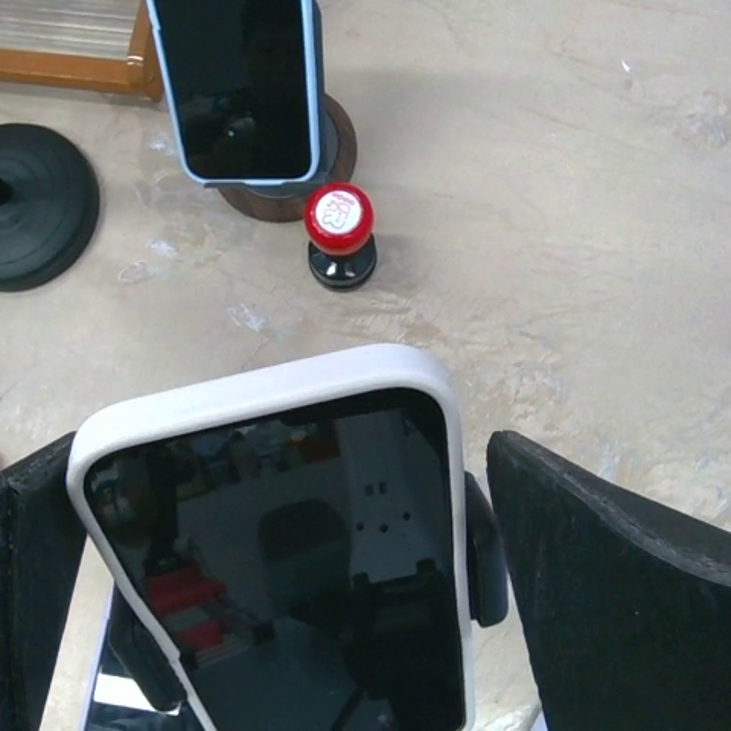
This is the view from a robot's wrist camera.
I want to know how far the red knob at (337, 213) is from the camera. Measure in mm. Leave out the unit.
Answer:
332
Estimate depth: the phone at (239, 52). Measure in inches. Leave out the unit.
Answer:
12.4
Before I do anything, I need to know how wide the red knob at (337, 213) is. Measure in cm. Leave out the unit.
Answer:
3.4
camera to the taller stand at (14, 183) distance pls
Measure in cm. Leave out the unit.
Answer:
41.3
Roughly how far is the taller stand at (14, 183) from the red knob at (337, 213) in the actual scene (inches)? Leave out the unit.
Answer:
8.6
